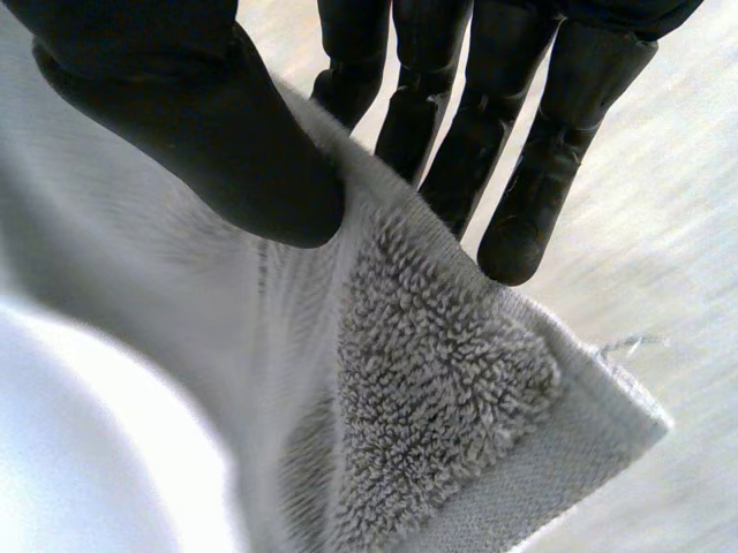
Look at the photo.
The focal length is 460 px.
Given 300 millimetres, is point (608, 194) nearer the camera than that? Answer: No
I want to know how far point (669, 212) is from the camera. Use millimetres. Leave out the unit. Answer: 539
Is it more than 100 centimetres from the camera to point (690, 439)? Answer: No
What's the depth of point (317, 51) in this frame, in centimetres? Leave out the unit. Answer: 75.8
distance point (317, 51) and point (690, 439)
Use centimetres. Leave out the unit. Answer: 74.8
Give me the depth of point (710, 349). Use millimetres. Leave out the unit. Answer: 492
